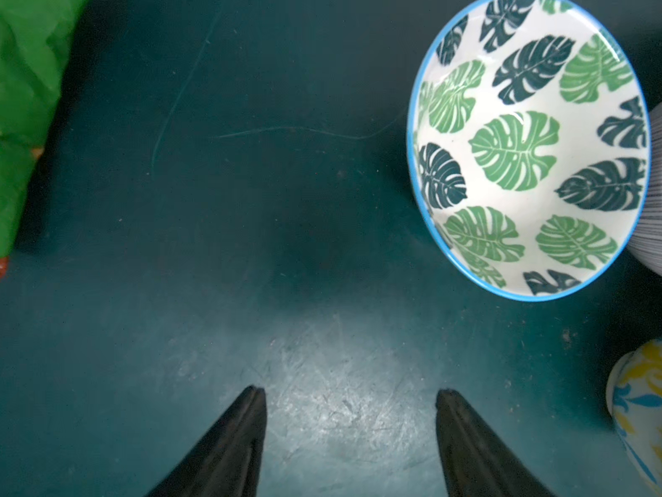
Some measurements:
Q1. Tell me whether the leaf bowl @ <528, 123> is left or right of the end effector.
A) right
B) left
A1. A) right

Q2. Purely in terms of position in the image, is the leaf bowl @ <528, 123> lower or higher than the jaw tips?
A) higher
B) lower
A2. A) higher

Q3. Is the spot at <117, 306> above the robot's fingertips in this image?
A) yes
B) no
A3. A) yes

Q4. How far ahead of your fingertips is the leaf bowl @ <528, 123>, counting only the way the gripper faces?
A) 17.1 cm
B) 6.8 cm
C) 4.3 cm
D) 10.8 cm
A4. D) 10.8 cm

